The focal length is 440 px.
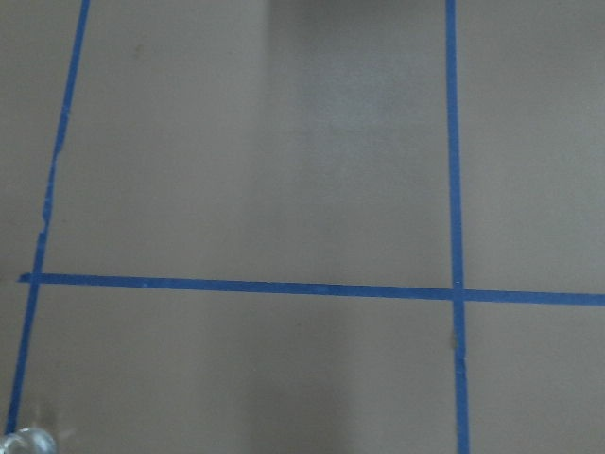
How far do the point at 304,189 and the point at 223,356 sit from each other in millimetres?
171

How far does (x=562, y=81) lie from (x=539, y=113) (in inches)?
1.59

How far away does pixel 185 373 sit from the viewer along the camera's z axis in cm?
39.6

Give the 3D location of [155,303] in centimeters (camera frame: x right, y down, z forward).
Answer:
(-13.9, 7.3, 41.2)

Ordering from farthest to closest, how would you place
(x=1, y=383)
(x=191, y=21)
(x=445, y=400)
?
(x=191, y=21) → (x=1, y=383) → (x=445, y=400)

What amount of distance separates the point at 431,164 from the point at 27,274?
0.408 metres

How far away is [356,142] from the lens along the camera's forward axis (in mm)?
426

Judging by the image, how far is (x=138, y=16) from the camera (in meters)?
0.480

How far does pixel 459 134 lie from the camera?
0.418 m

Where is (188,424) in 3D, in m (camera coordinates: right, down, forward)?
(-0.102, 0.176, 0.386)

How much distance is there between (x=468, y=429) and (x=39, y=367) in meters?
0.390

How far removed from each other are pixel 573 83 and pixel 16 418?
24.06 inches

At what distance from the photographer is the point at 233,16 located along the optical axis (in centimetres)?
46.8

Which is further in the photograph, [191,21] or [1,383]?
[191,21]

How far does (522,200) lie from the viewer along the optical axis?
399 millimetres

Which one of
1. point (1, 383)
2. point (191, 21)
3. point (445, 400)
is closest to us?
point (445, 400)

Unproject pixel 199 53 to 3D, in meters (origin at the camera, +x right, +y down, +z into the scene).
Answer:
(-0.110, -0.182, 0.463)

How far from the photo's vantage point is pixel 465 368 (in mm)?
374

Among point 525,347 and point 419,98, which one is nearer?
point 525,347

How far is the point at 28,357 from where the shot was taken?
1.354 ft

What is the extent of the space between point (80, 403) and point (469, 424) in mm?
344

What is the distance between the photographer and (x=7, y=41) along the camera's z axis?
1.610ft

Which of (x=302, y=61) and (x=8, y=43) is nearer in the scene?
(x=302, y=61)
